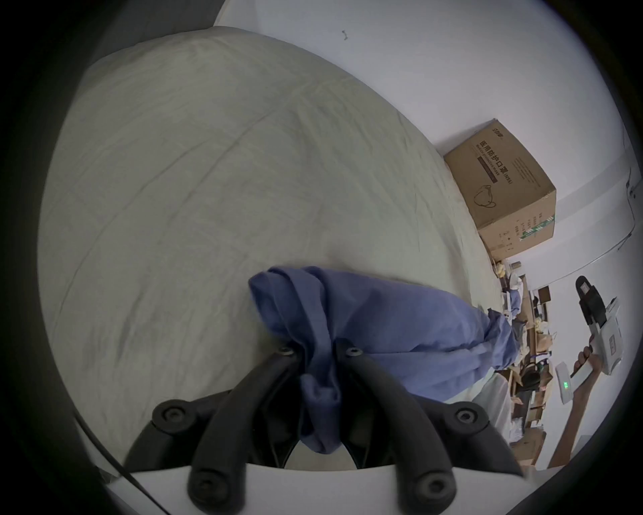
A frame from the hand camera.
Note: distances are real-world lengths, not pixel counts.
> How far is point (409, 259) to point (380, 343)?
Approximately 12.0 cm
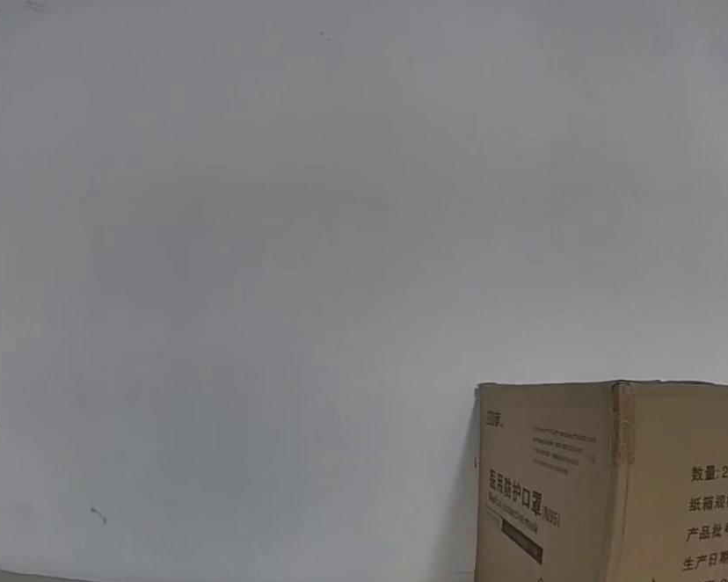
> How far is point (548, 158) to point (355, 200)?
Approximately 52.9 cm
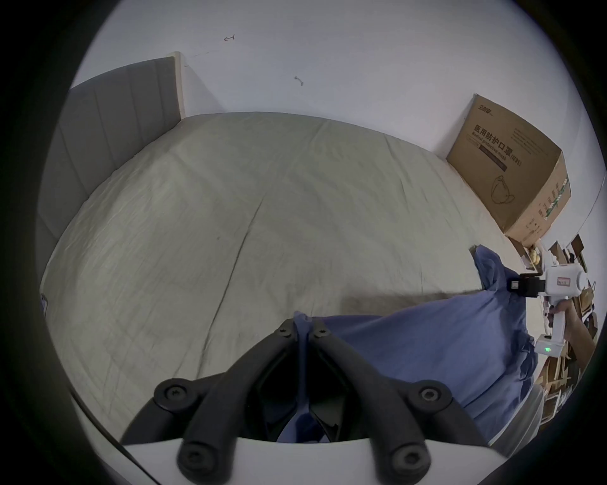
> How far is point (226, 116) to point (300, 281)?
Approximately 79.5 cm
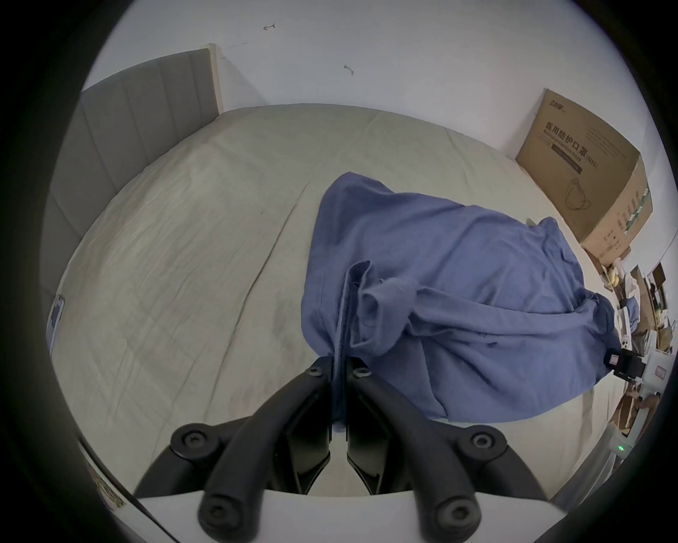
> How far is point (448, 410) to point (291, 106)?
Approximately 97.3 cm
